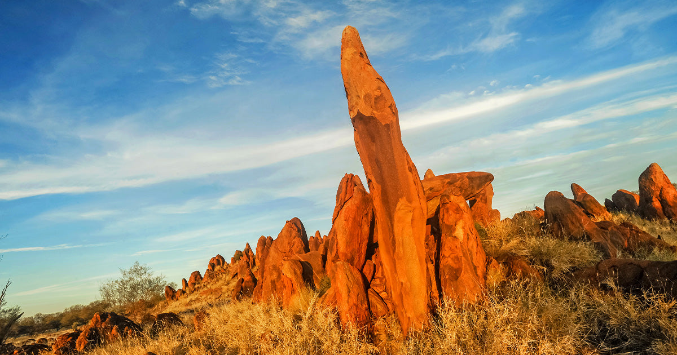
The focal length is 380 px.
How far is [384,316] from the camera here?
8.54 meters

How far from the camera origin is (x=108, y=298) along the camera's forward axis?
111ft

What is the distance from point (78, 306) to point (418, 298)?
38.3m

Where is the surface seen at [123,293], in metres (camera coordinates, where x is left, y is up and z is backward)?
(18.84, -10.18, -33.59)

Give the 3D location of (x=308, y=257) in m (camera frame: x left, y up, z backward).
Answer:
(1.10, -2.91, -13.93)

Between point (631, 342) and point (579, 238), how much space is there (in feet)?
17.7

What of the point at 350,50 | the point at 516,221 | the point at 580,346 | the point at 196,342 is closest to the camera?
the point at 580,346

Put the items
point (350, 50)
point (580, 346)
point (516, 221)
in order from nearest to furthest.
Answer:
point (580, 346) → point (350, 50) → point (516, 221)

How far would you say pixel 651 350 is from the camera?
255 inches

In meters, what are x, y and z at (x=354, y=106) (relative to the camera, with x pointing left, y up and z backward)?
(-0.34, 1.50, -8.05)

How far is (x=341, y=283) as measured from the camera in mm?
8570

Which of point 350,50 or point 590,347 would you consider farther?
point 350,50

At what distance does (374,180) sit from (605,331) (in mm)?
5359

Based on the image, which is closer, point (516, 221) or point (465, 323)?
point (465, 323)

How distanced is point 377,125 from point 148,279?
33958 millimetres

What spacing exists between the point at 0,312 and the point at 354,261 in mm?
19974

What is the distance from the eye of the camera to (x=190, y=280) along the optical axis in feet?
104

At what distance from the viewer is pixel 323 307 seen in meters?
9.05

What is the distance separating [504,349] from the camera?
6.30 metres

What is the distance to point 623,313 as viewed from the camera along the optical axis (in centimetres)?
739

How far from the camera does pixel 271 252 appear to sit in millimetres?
17500

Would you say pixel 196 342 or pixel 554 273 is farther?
pixel 196 342

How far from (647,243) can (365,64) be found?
10266mm
